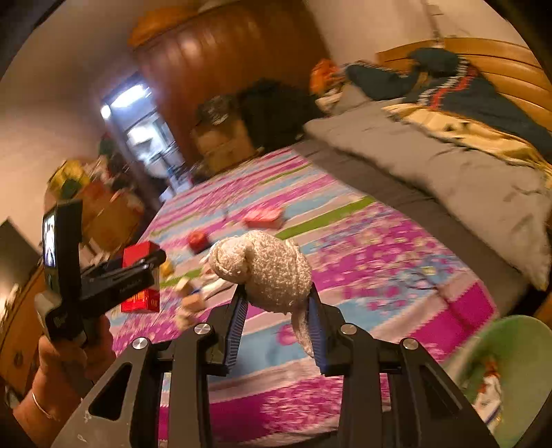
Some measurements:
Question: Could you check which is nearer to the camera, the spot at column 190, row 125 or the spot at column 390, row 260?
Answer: spot at column 390, row 260

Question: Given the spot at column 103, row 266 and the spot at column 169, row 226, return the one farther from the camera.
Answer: spot at column 169, row 226

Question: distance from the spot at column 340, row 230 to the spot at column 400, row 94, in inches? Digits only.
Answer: 39.3

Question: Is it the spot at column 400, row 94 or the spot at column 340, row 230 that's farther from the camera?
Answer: spot at column 400, row 94

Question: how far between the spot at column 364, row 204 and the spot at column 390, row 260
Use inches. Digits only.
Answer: 9.1

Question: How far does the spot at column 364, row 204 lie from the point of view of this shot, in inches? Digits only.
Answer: 22.3

